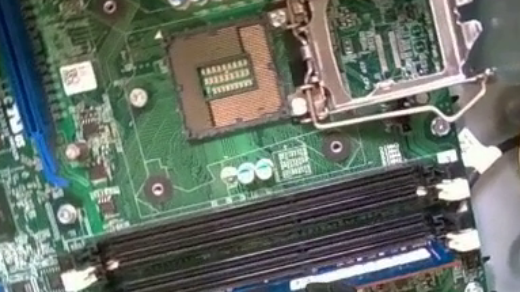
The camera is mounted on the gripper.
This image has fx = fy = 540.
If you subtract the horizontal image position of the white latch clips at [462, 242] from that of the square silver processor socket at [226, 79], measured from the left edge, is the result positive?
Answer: no
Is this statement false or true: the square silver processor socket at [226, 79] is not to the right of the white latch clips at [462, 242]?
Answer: true
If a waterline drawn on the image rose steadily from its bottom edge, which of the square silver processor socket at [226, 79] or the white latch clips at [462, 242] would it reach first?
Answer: the white latch clips
